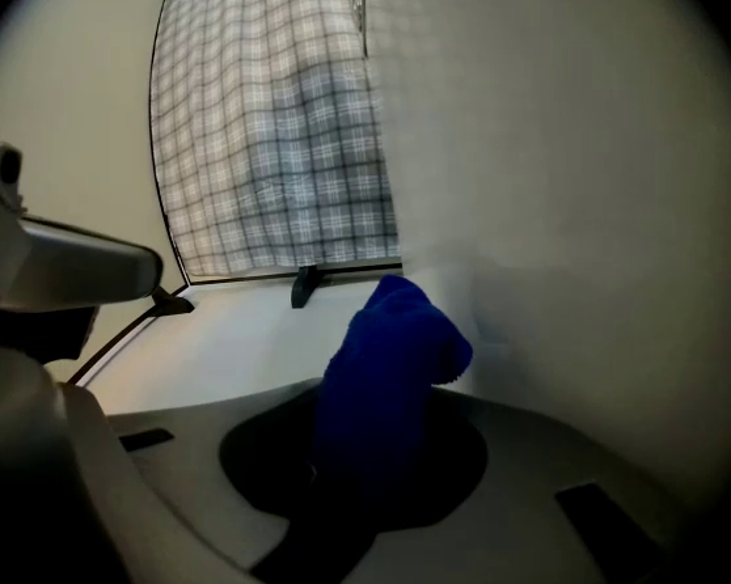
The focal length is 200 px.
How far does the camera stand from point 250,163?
1.111 ft

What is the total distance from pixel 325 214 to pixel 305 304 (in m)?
0.193

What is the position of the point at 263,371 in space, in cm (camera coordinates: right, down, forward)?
(-15.0, 11.9, 26.7)

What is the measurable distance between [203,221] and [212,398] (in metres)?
0.432

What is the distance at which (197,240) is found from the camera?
17.08 inches

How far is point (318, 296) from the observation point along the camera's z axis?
0.411 m

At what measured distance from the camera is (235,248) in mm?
434

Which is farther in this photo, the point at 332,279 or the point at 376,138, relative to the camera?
the point at 332,279

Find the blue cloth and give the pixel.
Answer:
(391, 354)

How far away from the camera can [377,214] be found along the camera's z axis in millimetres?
388

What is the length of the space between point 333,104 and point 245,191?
0.265m

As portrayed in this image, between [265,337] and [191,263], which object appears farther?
[191,263]

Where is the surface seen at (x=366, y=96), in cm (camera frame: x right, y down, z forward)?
(0.2, -37.7, 28.2)

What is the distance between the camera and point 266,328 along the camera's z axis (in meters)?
0.344

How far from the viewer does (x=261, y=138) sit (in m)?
0.317

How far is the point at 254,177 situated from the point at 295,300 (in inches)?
11.08

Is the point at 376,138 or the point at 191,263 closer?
the point at 376,138

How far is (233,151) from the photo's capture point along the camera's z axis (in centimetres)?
32.9
